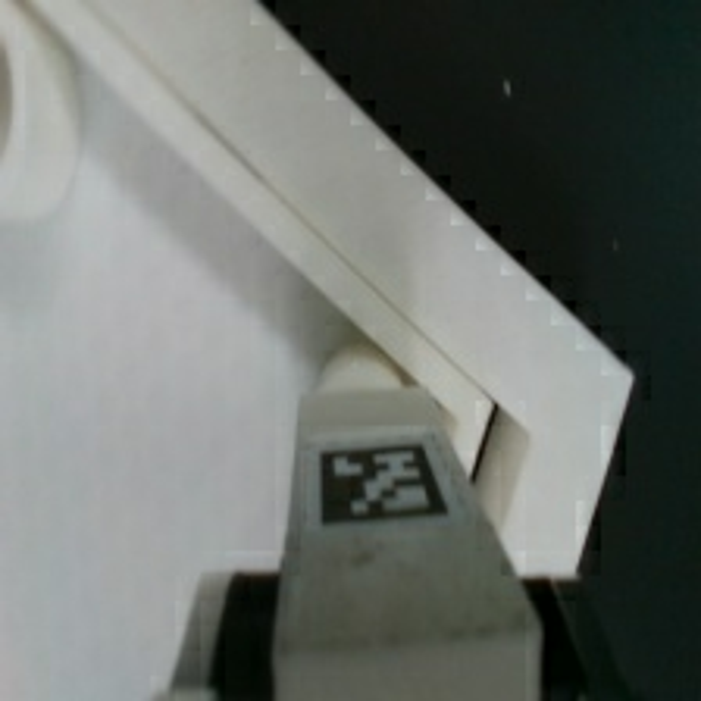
At what distance from the camera does point (7, 133) appear?
122 millimetres
At what distance from the camera does point (17, 54) appear?
121 millimetres
At what distance from the camera does point (245, 298) appear?
151 millimetres
